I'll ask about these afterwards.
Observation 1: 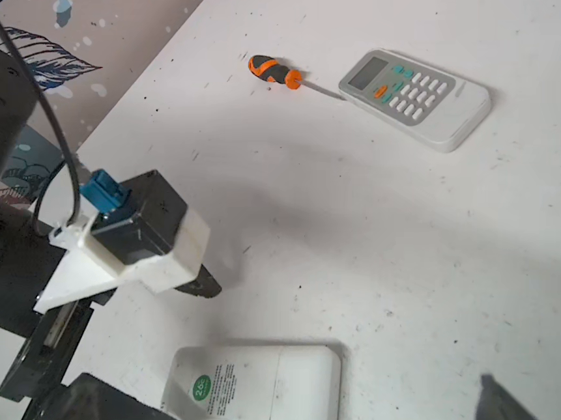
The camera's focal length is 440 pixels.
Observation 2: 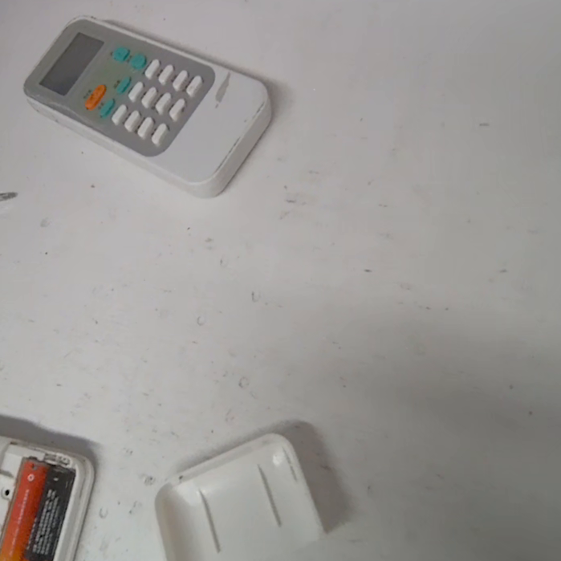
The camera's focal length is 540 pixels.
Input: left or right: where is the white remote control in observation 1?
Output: right
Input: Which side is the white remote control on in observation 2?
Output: left
